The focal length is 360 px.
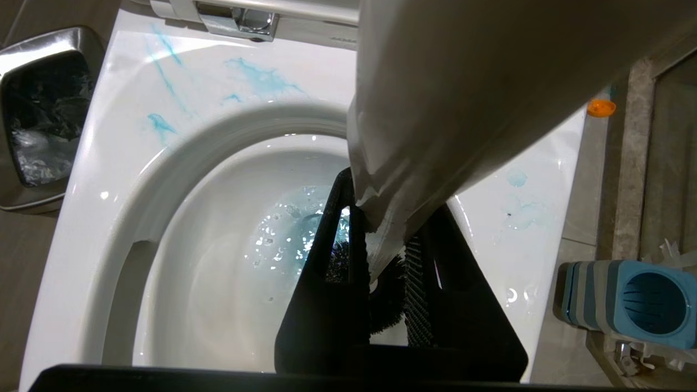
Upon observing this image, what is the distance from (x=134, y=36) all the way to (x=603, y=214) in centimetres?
74.8

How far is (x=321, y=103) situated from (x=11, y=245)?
0.592 m

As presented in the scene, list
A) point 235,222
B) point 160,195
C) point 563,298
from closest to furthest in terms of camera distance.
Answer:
point 160,195, point 235,222, point 563,298

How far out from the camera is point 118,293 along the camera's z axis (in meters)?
0.287

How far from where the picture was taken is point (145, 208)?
294 millimetres

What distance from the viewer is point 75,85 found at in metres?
0.511

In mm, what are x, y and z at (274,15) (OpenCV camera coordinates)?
(-56, -137, 270)

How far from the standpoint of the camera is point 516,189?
268mm

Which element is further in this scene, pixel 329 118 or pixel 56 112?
pixel 56 112

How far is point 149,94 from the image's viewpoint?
0.955 feet

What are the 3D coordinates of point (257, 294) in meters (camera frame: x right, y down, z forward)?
(-0.104, 0.113, 0.407)

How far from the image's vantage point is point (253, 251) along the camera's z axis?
0.405 metres

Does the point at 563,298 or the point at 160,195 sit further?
the point at 563,298

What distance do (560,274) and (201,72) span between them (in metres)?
0.646

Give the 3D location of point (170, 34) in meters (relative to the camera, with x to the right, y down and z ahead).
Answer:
(-0.150, -0.137, 0.298)

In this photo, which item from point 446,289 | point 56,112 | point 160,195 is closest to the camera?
point 446,289

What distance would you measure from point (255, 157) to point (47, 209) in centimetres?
28.3

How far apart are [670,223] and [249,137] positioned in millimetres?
726

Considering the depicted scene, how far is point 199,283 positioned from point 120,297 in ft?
0.290

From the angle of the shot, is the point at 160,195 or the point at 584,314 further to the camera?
the point at 584,314

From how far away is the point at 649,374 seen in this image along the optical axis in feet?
1.767

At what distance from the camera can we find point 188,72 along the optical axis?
0.292 metres

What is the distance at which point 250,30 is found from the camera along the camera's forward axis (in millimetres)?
286
